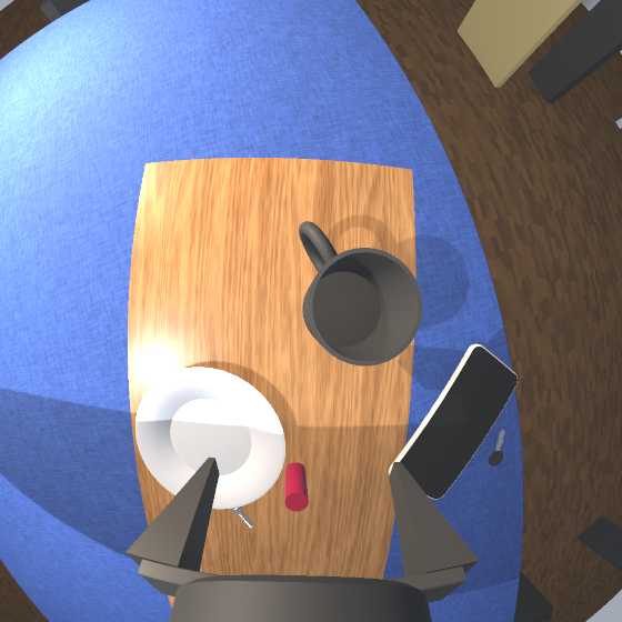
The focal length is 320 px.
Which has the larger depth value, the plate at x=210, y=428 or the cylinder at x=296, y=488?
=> When the plate at x=210, y=428 and the cylinder at x=296, y=488 are compared by camera distance, the farther is the plate.
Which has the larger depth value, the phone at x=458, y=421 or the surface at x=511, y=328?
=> When the phone at x=458, y=421 and the surface at x=511, y=328 are compared by camera distance, the farther is the surface at x=511, y=328.
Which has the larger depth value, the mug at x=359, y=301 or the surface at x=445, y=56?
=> When the mug at x=359, y=301 and the surface at x=445, y=56 are compared by camera distance, the farther is the surface at x=445, y=56.
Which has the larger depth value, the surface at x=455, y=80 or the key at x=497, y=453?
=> When the surface at x=455, y=80 and the key at x=497, y=453 are compared by camera distance, the farther is the surface at x=455, y=80.
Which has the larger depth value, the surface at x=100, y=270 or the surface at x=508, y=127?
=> When the surface at x=100, y=270 and the surface at x=508, y=127 are compared by camera distance, the farther is the surface at x=508, y=127.
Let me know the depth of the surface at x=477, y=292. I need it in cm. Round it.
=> Measured from the camera, the surface at x=477, y=292 is 29cm away.
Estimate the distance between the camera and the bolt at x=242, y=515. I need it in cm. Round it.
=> From the viewpoint of this photo, the bolt at x=242, y=515 is 27cm away.
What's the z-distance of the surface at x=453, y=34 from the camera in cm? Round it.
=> The distance between the lens and the surface at x=453, y=34 is 129cm.
